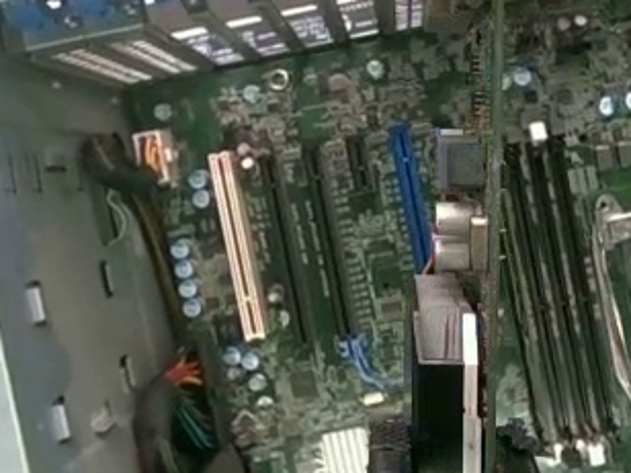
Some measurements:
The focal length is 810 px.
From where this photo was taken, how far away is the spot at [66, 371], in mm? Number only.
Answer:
282
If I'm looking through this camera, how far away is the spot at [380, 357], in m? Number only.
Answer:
0.378
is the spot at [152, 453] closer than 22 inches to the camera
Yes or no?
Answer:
Yes
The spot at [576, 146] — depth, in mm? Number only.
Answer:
361
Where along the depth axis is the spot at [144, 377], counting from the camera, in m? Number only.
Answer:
0.347
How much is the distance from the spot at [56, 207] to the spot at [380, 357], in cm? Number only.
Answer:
16.0
